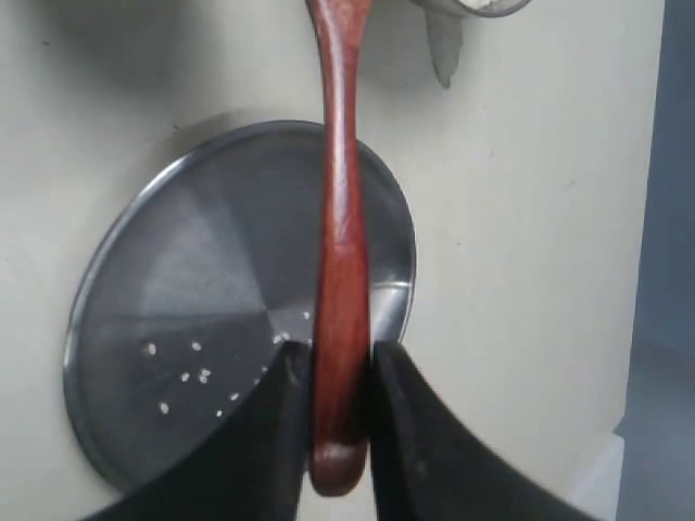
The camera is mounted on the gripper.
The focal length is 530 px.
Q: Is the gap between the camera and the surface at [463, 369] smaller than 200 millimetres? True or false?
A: false
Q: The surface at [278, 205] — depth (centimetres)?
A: That's 27 centimetres.
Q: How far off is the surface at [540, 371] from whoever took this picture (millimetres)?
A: It's about 543 millimetres away.
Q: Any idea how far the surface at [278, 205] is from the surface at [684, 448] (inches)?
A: Roughly 43 inches.
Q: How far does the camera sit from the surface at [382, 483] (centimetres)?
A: Close to 10 centimetres.
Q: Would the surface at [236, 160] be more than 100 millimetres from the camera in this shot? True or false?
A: true
